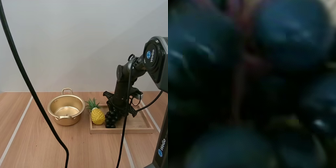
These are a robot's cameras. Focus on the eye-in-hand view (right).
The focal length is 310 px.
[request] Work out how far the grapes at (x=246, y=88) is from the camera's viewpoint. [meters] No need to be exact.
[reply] 0.10 m
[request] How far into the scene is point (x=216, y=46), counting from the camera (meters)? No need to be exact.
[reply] 0.08 m
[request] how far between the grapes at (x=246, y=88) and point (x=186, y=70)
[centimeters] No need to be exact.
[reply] 2 cm
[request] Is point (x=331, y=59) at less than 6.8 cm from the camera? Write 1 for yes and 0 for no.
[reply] 0
